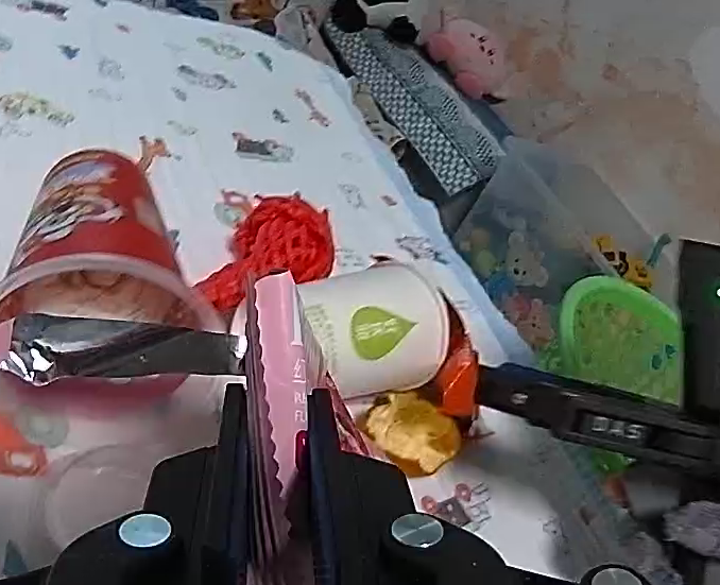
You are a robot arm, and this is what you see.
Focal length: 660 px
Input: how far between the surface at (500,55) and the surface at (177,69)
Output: 1.035 m
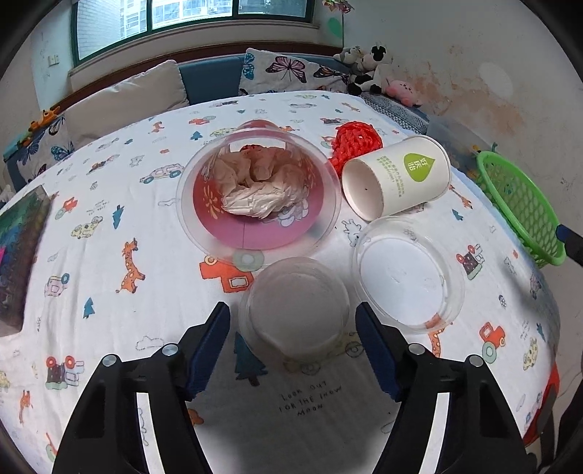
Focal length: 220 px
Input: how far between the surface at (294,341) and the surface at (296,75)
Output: 1.181 m
